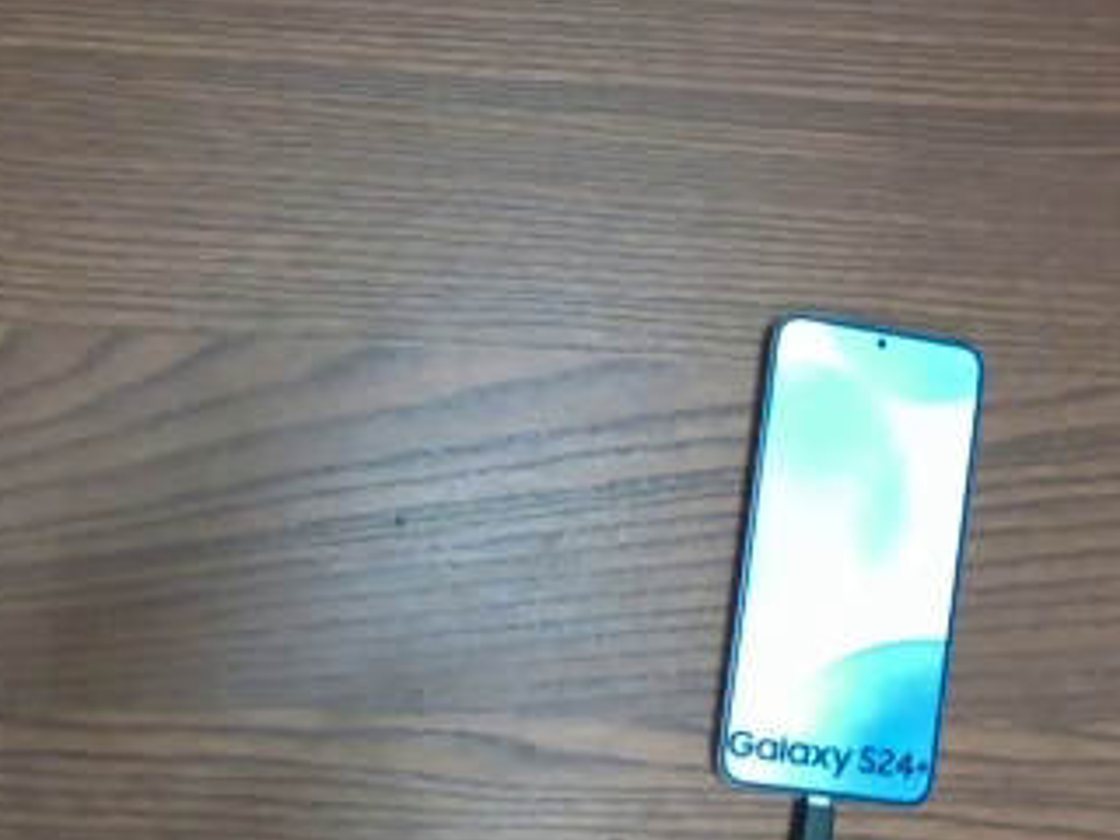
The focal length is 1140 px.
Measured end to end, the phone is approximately 0.157 m.
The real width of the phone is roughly 0.075 m.
